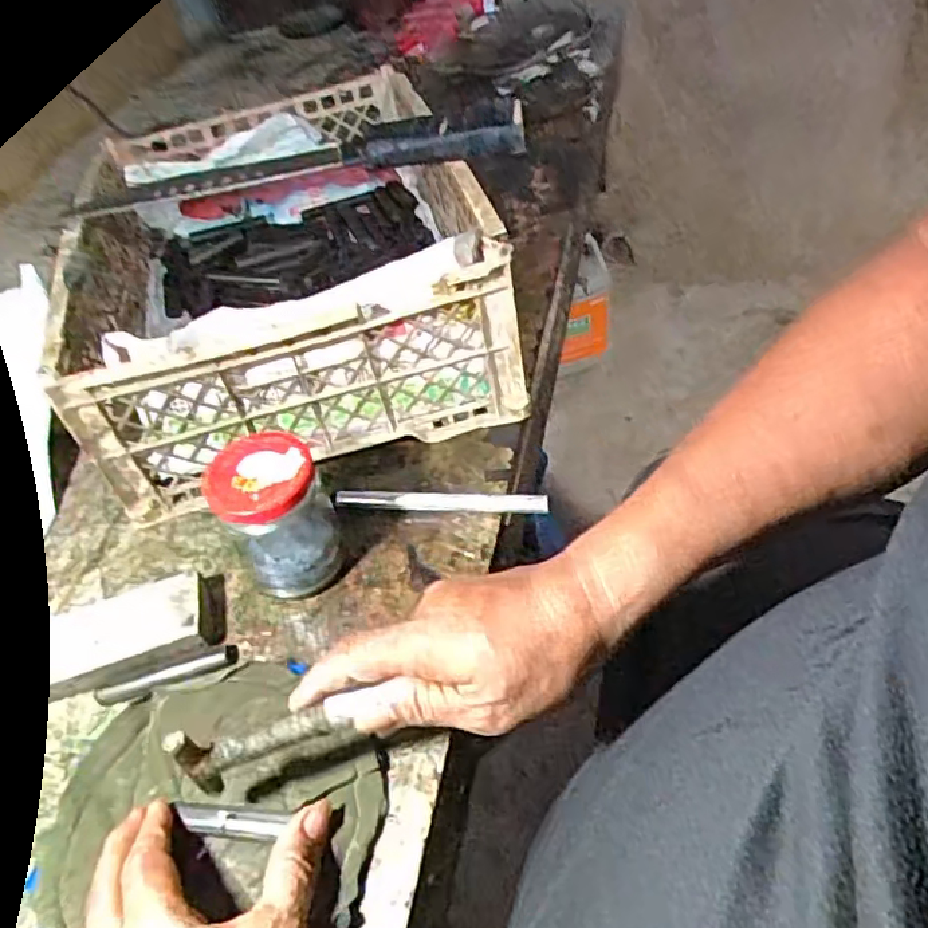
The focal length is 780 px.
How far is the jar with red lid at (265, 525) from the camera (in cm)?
48.7
